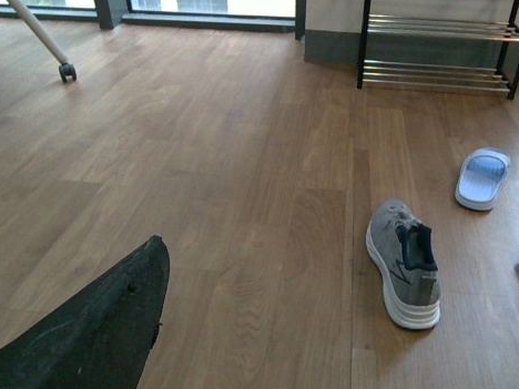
<question>Which one's nearer, the grey shoe @ (399, 249) or the rack @ (373, 70)?</question>
<answer>the grey shoe</answer>
<question>What length does the grey shoe @ (399, 249) have? Round it. Say it as you would aloud.</question>
<answer>twenty-two centimetres</answer>
<question>In this picture, how far from the camera is the small caster @ (67, 70)? Round it. Say it as you would aloud.</question>
<answer>one hundred forty-seven centimetres</answer>
